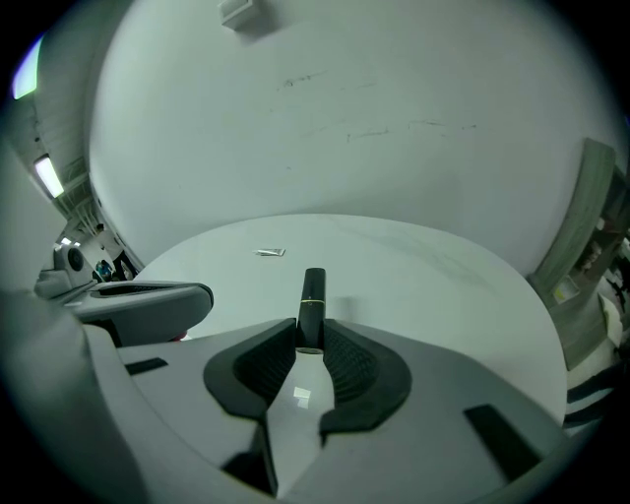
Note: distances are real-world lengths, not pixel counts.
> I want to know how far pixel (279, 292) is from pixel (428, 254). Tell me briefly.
Estimated: 241 mm.
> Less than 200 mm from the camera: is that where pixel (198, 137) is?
No
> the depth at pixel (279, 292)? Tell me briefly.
218 mm, roughly.
